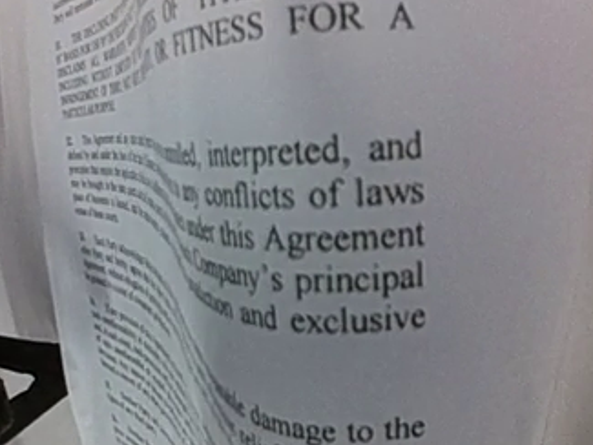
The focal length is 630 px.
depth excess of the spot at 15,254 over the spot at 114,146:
10.0 centimetres
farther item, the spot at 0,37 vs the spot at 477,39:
the spot at 0,37
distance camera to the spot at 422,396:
7.9 centimetres
